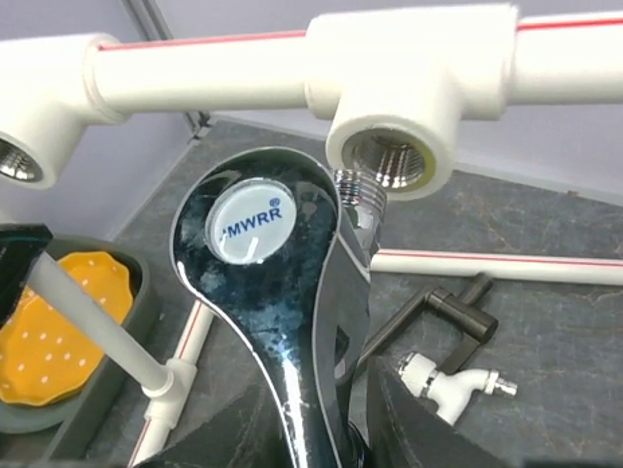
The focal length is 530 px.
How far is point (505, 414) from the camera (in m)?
0.48
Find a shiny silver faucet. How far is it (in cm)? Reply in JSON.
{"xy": [267, 245], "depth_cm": 8.2}
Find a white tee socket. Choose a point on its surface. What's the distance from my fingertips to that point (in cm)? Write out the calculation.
Where the fingertips would meet: at (329, 366), depth ~ 14.9 cm
White tee socket: at (32, 102), depth ~ 19.4 cm
Ahead = object depth - fingertip depth = 19.4 - 14.9 = 4.5 cm
Right of the fingertips ~ -11.1 cm
Down from the fingertips ~ -9.2 cm
Distance = sqrt(ahead**2 + right**2 + down**2) = sqrt(4.5**2 + (-11.1)**2 + (-9.2)**2) = 15.1 cm
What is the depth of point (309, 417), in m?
0.09
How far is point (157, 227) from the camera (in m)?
0.72
